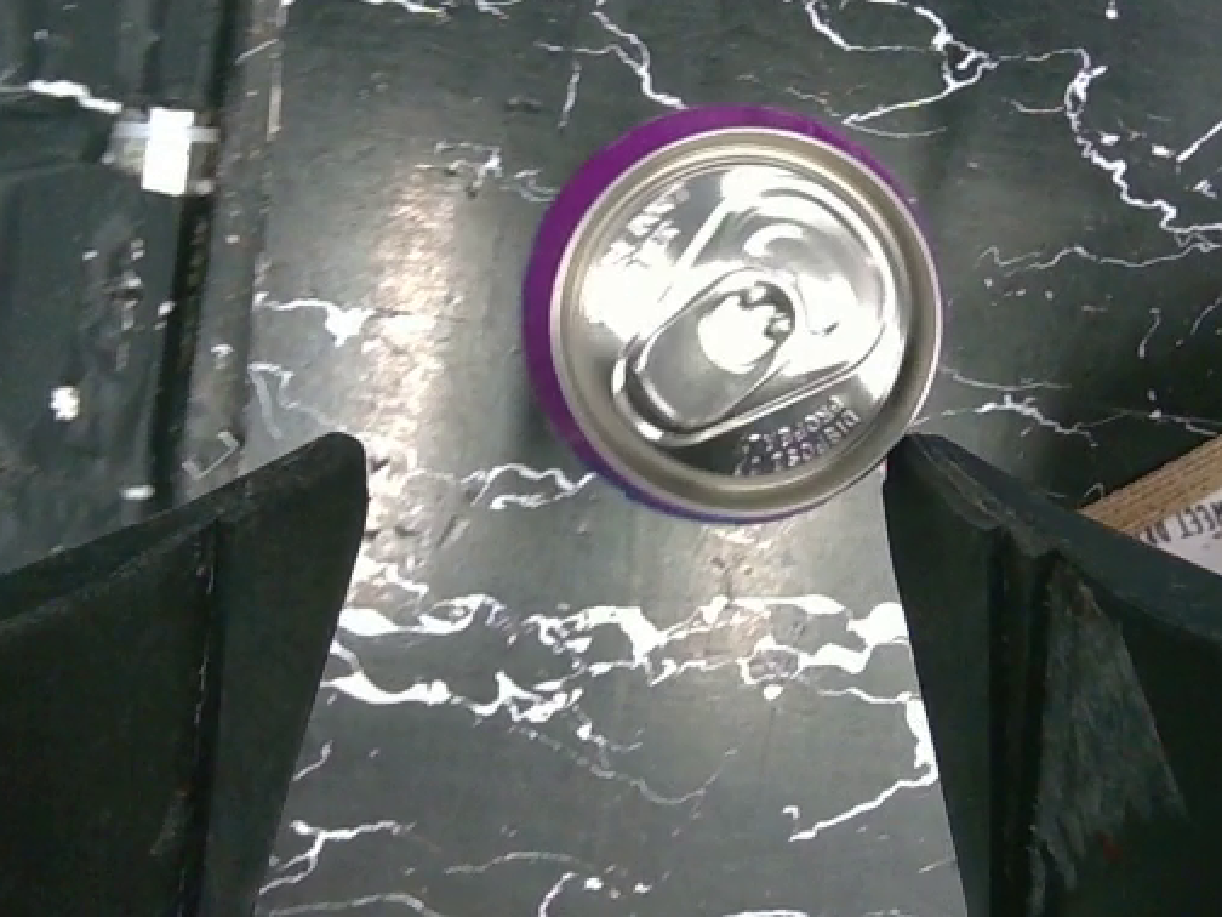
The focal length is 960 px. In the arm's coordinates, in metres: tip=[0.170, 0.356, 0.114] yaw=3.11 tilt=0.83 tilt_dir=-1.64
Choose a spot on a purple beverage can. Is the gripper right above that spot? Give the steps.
Purple beverage can: pixel (733, 297)
Spot straight below the gripper: (626, 451)
Gap right in the picture: about 0.015 m
Gap up in the picture: about 0.024 m
Picture right, in the arm's axes = (cos(yaw), sin(yaw)) = (cos(3.11), sin(3.11)) = (-1.000, 0.032)
Picture up, in the arm's axes = (-sin(yaw), cos(yaw)) = (-0.032, -1.000)
Move = gap right * picture right + gap up * picture up = 0.015 * (-1.000, 0.032) + 0.024 * (-0.032, -1.000) = (-0.016, -0.024) m
Target = tip + move = (0.170, 0.356) + (-0.016, -0.024) = (0.154, 0.332) m
Distance to move = sqrt((-0.016)^2 + (-0.024)^2) = 0.029 m
Lined up (within 0.02 m)? 0.029 >= 0.02, so no
